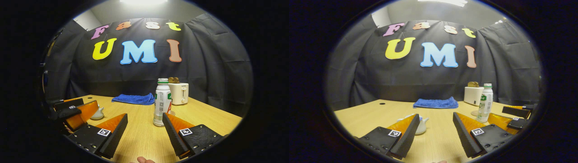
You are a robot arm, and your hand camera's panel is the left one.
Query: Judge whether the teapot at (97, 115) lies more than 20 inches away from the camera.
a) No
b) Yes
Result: a
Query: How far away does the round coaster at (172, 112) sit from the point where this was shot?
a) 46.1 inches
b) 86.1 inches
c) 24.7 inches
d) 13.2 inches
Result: d
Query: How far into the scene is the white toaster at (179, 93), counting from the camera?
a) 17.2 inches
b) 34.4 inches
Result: a
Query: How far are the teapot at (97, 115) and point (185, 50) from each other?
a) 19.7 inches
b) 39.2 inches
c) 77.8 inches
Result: b
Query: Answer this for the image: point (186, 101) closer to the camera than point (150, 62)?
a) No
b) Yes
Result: b
